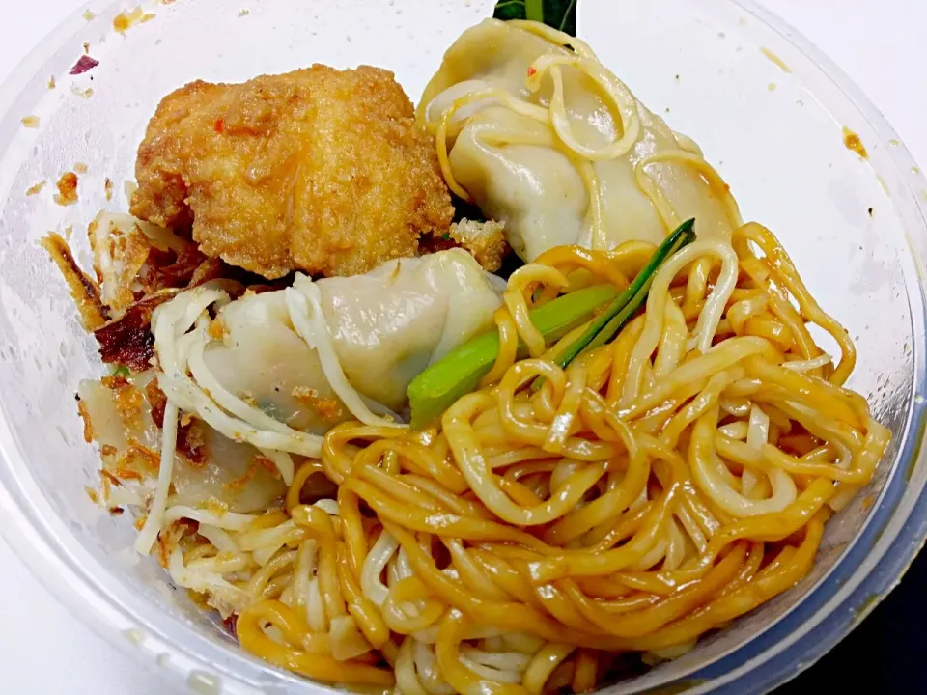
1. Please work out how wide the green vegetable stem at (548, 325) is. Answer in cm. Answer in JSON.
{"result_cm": 0.9}
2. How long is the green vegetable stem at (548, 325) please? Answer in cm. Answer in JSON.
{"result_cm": 4.9}
